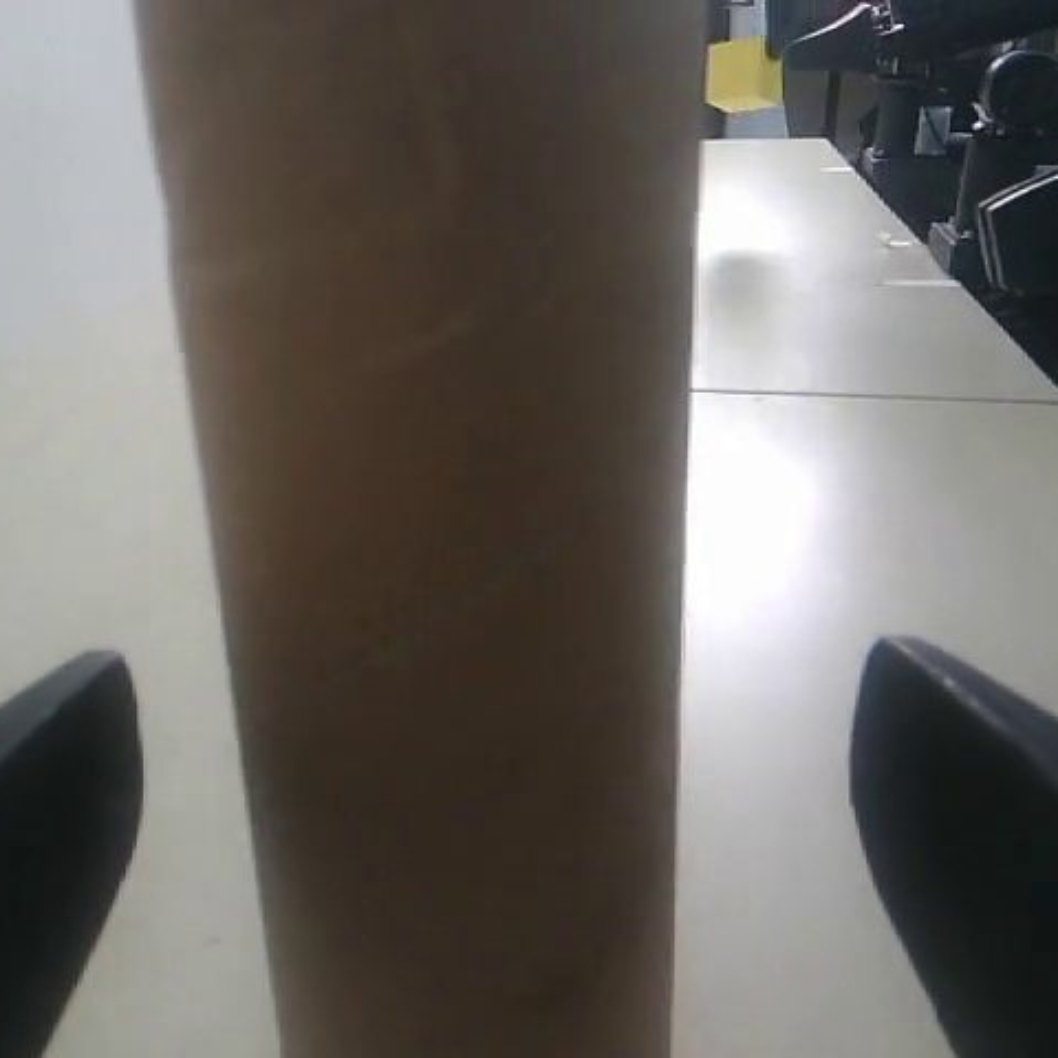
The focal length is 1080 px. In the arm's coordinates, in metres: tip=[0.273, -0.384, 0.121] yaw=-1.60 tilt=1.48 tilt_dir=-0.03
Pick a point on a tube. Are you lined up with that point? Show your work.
Tube: pixel (437, 530)
Spot straight below the gripper: below the picture
Error right in the picture ≈ -0.005 m
Error up in the picture ≈ -0.021 m, after correcting for the viewing angle (in raw pixels, the point is above the landing spot)
Picture right, in the arm's axes = (cos(yaw), sin(yaw)) = (cos(-1.60), sin(-1.60)) = (-0.029, -1.000)
Picture up, in the arm's axes = (-sin(yaw), cos(yaw)) = (1.000, -0.029)
Move = error right × picture right + error up × picture up = -0.005 × (-0.029, -1.000) + (-0.021) × (1.000, -0.029) = (-0.021, 0.006) m
Target = tip + move = (0.273, -0.384) + (-0.021, 0.006) = (0.252, -0.378) m
Distance to move = √((-0.021)² + 0.006²) = 0.022 m
Lined up (within 0.02 m)? 0.022 ≥ 0.02, so no
